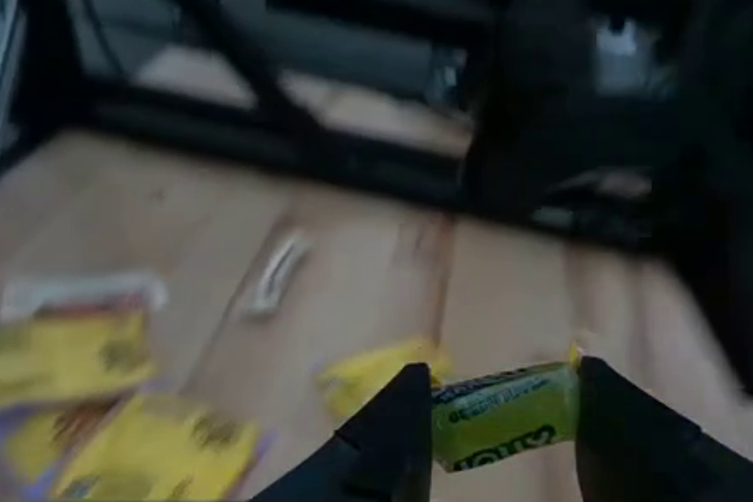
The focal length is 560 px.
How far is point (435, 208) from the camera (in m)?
0.477
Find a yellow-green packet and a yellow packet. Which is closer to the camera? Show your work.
Yellow-green packet: pixel (502, 413), depth: about 9.7 cm
Yellow packet: pixel (169, 451), depth: about 26.6 cm
Depths: 9.7 < 26.6
Closer to the camera: yellow-green packet
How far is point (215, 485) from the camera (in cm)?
26.1
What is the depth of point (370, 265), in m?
0.412
